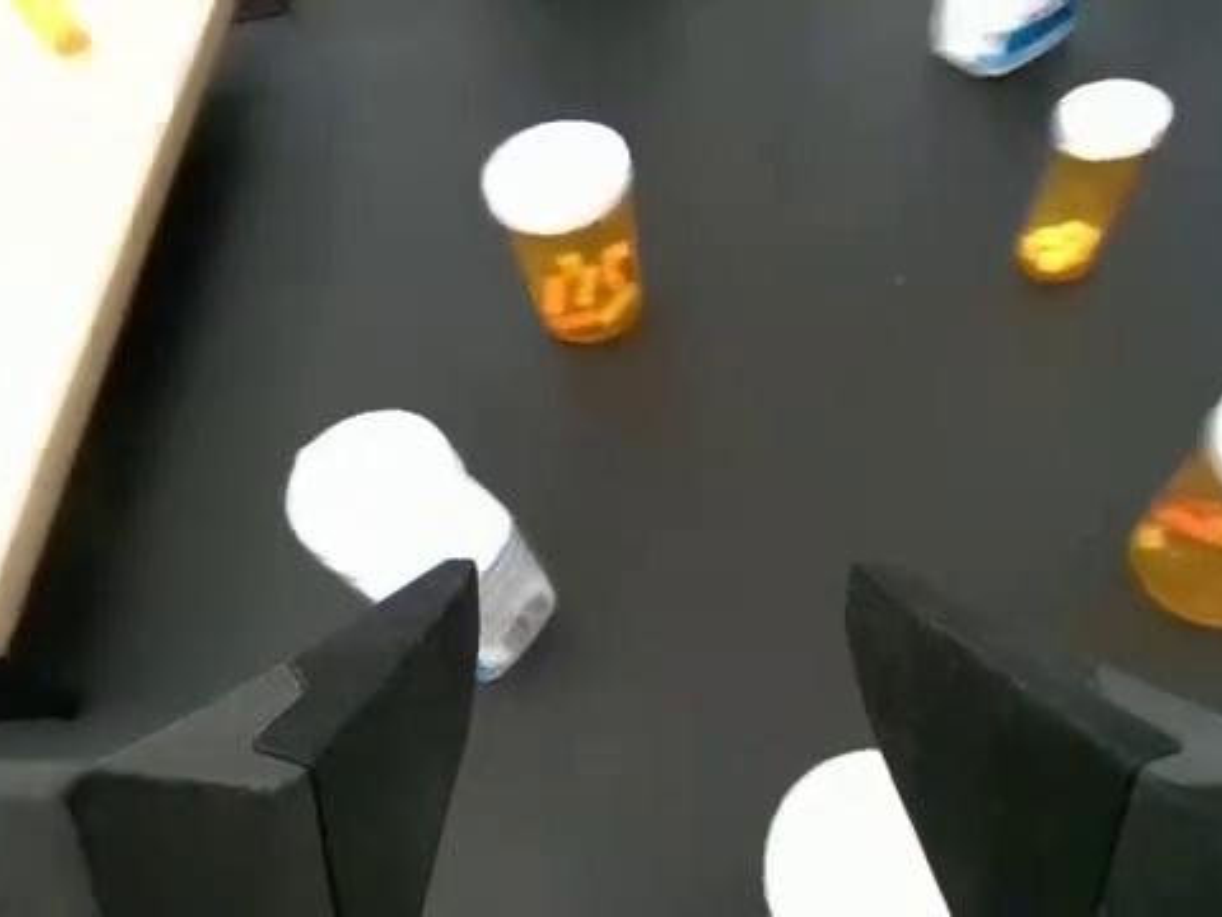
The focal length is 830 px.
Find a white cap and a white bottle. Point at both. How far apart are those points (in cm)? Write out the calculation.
White cap: pixel (556, 179), depth ≈ 26.1 cm
White bottle: pixel (390, 510), depth ≈ 19.0 cm
Gap across the image ≈ 10.7 cm
Depth gap = 26.1 - 19.0 = 7.1 cm
Straight-line distance = sqrt(gap across the image^2 + depth gap^2) = sqrt(10.7^2 + 7.1^2) = 12.8 cm
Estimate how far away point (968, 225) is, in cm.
30.3
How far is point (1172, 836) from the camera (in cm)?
5.5
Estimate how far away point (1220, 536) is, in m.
0.192
